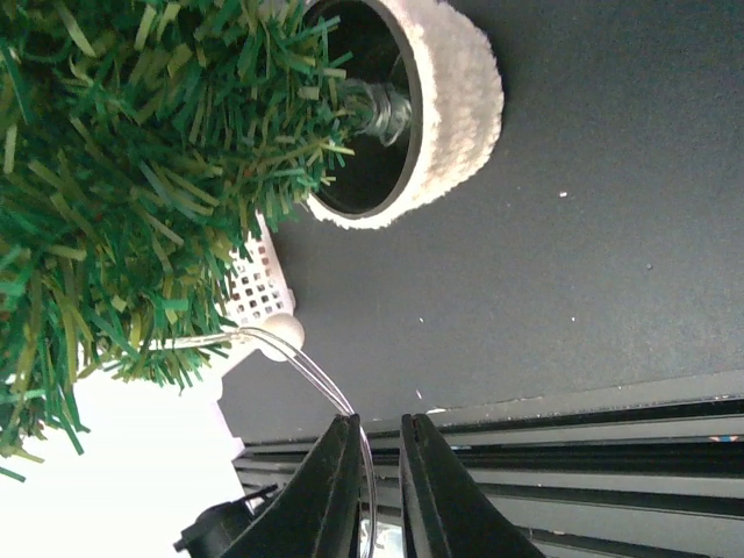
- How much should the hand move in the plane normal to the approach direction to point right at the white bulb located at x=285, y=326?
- Left: 8.2 centimetres, down: 14.7 centimetres
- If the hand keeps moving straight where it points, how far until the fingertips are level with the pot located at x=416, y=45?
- 11.4 centimetres
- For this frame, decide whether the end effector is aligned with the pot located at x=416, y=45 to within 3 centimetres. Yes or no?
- No
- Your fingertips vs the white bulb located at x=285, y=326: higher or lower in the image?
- Lower
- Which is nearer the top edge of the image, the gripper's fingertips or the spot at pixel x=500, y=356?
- The spot at pixel x=500, y=356
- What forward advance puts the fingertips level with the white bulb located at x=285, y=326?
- 28.1 centimetres
